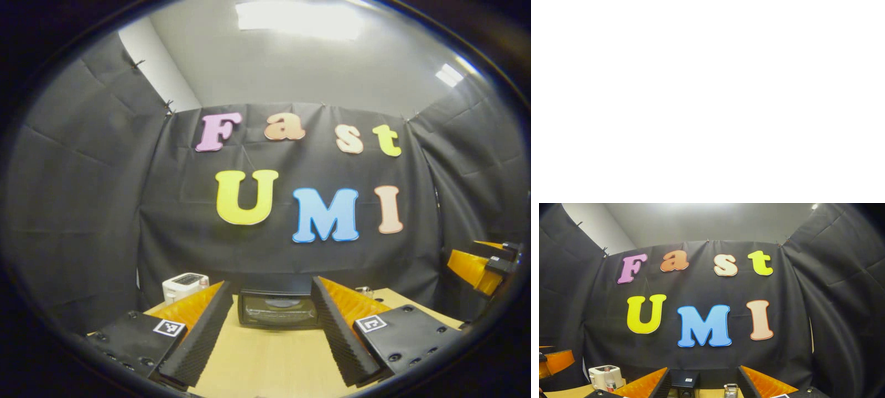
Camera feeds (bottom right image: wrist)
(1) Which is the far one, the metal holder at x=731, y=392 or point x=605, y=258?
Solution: The farther one is point x=605, y=258.
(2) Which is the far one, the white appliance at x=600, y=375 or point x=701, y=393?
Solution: The farther one is point x=701, y=393.
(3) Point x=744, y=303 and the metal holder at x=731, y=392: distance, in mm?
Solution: The distance is about 622 mm.
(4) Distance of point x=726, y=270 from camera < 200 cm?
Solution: Yes.
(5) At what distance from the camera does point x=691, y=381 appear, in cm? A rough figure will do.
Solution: It's roughly 47 cm from the lens.
